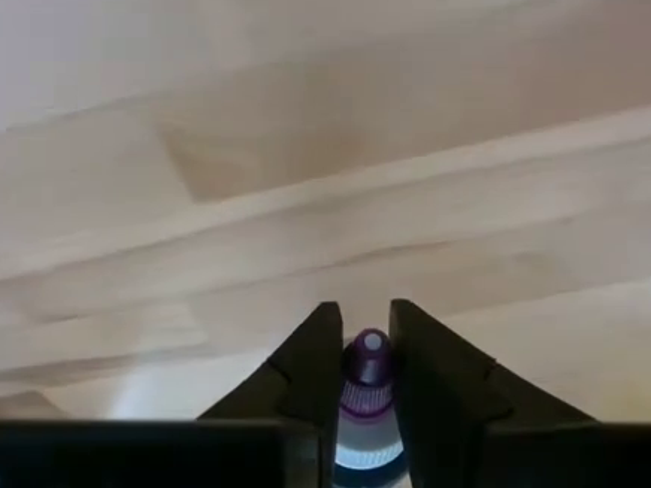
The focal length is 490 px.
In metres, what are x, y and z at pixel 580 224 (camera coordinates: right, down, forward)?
(0.113, -0.009, 0.215)

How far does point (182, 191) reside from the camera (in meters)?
0.19

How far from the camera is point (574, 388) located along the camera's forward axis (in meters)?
0.30

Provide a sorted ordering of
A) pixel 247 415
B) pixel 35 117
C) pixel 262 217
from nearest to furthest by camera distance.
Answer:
1. pixel 247 415
2. pixel 35 117
3. pixel 262 217

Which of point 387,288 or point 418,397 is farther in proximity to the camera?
point 387,288

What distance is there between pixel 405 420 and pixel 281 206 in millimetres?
124

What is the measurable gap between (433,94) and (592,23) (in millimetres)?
56

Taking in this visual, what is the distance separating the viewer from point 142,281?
220 millimetres

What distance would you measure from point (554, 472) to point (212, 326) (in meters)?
0.21

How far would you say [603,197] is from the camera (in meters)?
0.20

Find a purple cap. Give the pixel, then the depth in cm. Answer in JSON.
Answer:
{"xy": [365, 357], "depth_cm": 9.8}

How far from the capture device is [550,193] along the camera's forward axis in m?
0.20

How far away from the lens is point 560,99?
6.89 inches

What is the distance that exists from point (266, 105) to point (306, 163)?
28 mm

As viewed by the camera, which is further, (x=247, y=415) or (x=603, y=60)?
(x=603, y=60)

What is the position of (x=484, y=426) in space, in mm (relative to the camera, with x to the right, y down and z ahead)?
(19, 21, 57)

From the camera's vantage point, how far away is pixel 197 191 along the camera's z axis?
0.622 ft

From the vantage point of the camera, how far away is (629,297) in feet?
0.82
